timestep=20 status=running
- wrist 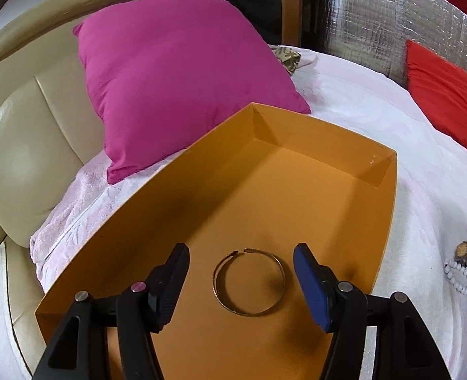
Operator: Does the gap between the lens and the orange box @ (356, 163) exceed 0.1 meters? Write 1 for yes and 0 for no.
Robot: 1
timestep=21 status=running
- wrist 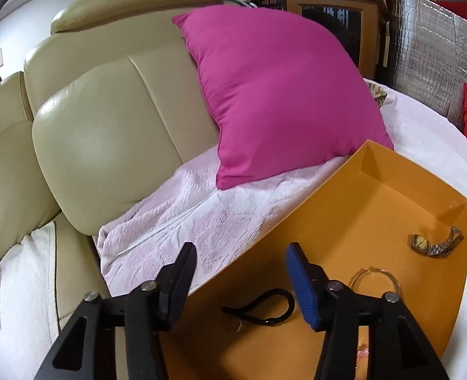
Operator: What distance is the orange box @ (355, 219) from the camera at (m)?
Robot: 0.223 meters
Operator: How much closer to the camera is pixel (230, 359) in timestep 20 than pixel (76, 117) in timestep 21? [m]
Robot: 0.129 meters
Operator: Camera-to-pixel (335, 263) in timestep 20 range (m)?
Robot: 0.161 meters
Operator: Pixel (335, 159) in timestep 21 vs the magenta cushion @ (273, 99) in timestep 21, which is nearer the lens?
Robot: The magenta cushion @ (273, 99) in timestep 21
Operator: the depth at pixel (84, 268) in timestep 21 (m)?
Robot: 0.254 meters
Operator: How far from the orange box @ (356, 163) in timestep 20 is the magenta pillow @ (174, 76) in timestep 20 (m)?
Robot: 0.260 meters
